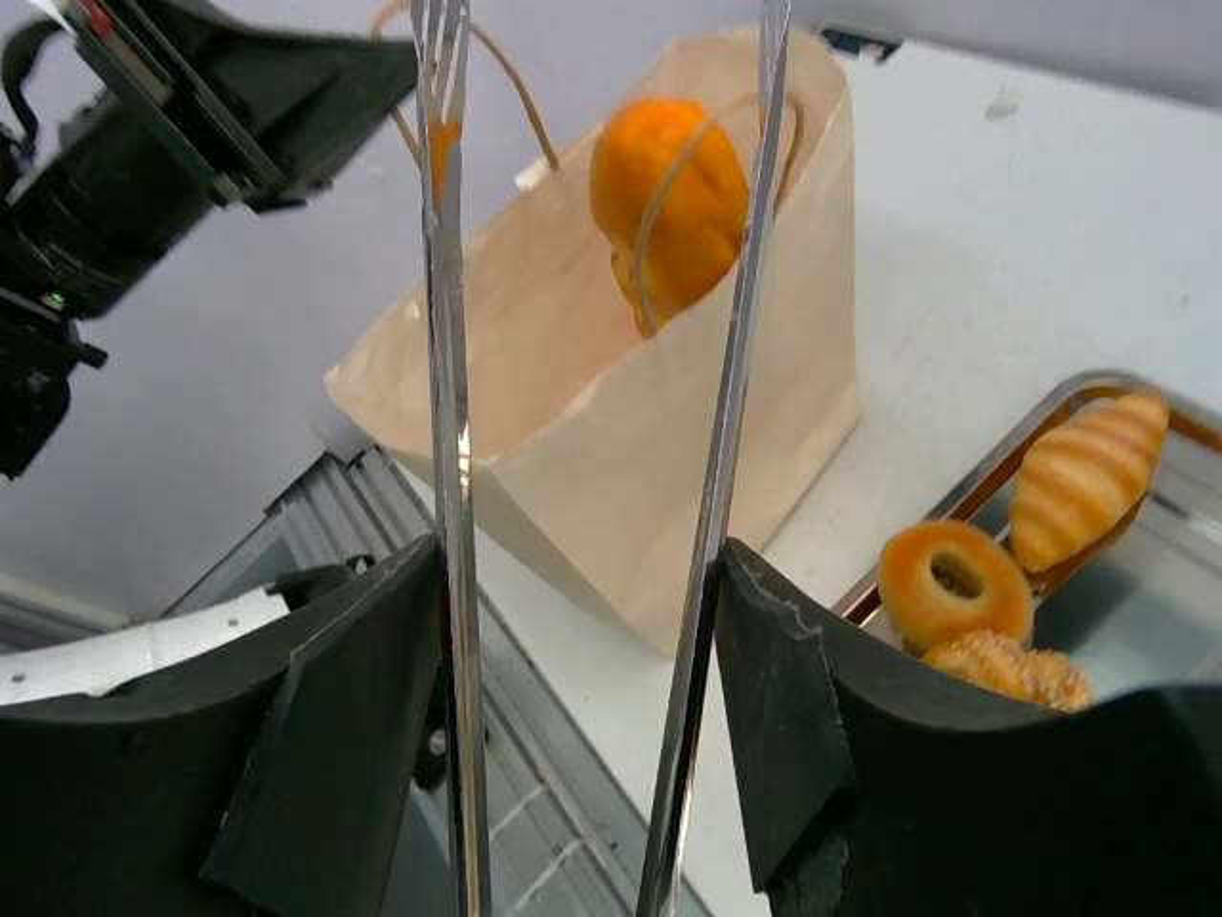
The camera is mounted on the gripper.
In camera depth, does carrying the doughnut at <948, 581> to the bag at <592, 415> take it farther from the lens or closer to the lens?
Closer.

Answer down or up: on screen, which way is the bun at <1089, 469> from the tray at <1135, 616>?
Up.

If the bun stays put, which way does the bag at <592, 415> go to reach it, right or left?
Right.

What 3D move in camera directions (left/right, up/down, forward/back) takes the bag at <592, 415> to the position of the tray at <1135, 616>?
Right by 32.7 cm, then down by 11.2 cm, then forward by 13.7 cm.

